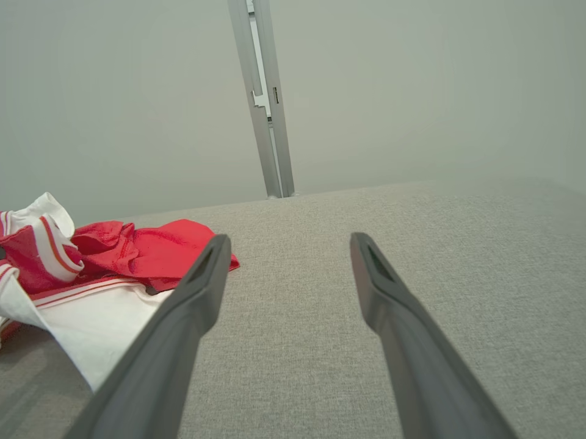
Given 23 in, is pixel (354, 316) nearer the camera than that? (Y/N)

Y.

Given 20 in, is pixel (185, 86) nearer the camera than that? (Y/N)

N.

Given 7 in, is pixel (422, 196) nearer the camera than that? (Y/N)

N.

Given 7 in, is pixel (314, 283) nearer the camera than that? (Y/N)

N.

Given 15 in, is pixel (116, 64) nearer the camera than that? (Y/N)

N.

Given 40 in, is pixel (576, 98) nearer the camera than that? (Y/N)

Y.

